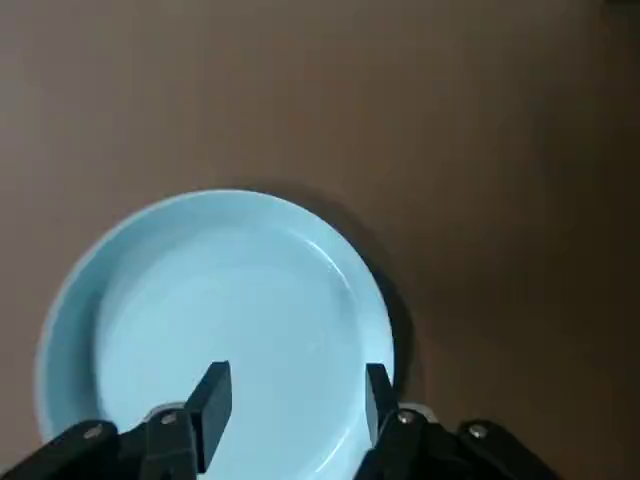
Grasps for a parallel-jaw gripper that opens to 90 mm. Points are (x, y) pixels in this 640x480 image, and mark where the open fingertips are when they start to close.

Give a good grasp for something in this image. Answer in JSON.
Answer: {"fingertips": [[230, 173], [242, 240]]}

